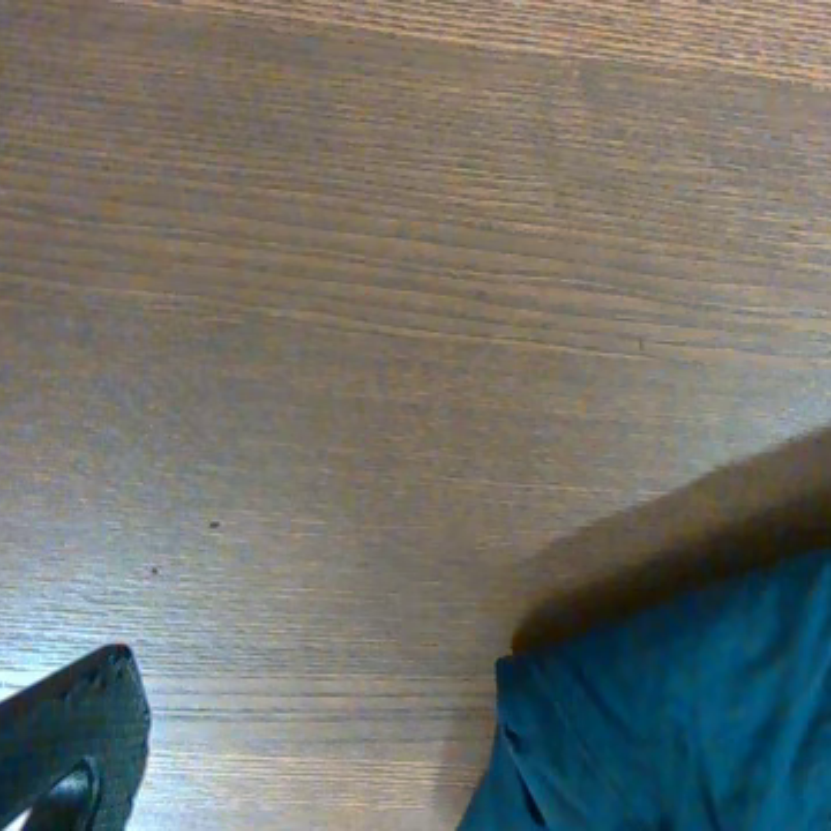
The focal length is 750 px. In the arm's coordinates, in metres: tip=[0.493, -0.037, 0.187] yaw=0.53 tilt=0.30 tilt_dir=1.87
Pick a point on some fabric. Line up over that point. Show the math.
Fabric: at (684, 719)
Where the gripper would land: (476, 423)
Error right in the picture ≈ 0.076 m
Error up in the picture ≈ -0.106 m
Picture right, in the arm's axes = (cos(yaw), sin(yaw)) = (cos(0.53), sin(0.53)) = (0.863, 0.506)
Picture up, in the arm's axes = (-sin(yaw), cos(yaw)) = (-0.506, 0.863)
Move = error right × picture right + error up × picture up = 0.076 × (0.863, 0.506) + (-0.106) × (-0.506, 0.863) = (0.119, -0.053) m
Goal = tip + move = (0.493, -0.037) + (0.119, -0.053) = (0.612, -0.090) m
Length of the move = √(0.119² + (-0.053)²) = 0.130 m
Lined up to begin with (within 0.02 m)? 0.130 ≥ 0.02, so no
